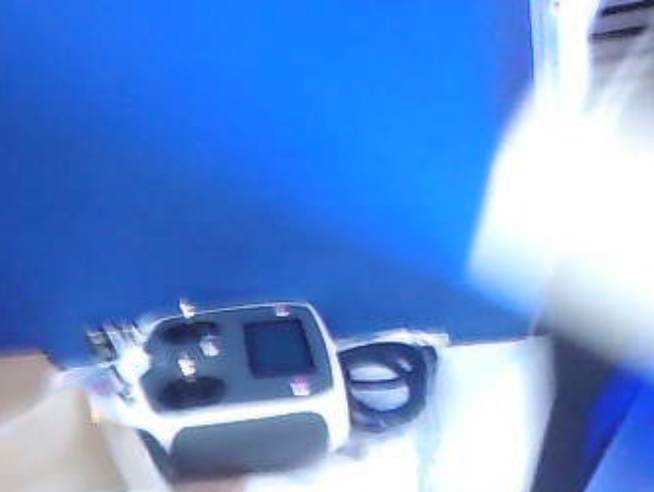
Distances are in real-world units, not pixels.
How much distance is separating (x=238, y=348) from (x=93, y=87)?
209 millimetres

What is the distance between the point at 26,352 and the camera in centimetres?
78.8

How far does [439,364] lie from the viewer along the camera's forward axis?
2.212ft

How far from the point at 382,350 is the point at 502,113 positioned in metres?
0.200

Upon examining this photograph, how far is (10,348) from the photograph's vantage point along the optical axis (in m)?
0.789

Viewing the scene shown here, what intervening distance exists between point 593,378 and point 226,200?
485mm

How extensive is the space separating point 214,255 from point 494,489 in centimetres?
26.6

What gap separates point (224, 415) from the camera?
0.554 m

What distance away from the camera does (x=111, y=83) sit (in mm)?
619

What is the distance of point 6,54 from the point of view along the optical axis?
2.028 feet

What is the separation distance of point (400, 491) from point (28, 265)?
0.365 m

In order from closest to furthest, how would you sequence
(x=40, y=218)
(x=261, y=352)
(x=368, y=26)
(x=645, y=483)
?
(x=645, y=483) → (x=368, y=26) → (x=261, y=352) → (x=40, y=218)

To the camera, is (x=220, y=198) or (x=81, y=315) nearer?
(x=220, y=198)

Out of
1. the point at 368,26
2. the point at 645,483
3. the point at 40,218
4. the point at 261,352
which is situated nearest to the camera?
the point at 645,483

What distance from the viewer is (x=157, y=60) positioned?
0.602 metres

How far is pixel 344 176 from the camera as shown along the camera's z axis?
0.631 metres

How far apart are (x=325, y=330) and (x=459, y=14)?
23.1cm

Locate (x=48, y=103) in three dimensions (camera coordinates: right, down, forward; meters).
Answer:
(-0.200, -0.103, 0.635)

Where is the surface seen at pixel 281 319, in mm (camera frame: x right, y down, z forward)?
(-33, 54, 661)

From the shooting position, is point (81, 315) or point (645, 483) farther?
point (81, 315)

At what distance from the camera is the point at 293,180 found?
0.640 meters

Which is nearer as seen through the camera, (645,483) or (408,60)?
(645,483)

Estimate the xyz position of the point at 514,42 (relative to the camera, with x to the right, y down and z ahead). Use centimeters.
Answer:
(11.0, -12.0, 55.9)
